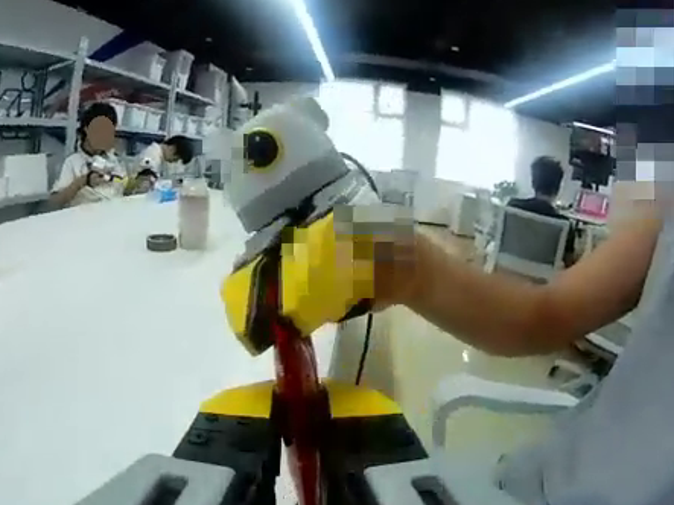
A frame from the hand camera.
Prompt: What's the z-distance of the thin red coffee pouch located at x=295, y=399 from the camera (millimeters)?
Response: 88 mm

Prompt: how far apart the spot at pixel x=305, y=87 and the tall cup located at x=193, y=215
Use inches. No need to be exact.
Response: 196 in

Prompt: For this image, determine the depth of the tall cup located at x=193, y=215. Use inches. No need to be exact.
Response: 27 in

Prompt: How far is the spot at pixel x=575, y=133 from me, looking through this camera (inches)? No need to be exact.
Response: 77 in

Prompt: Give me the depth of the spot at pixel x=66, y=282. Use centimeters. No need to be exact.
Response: 42 cm

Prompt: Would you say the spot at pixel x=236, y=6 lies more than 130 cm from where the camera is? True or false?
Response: True

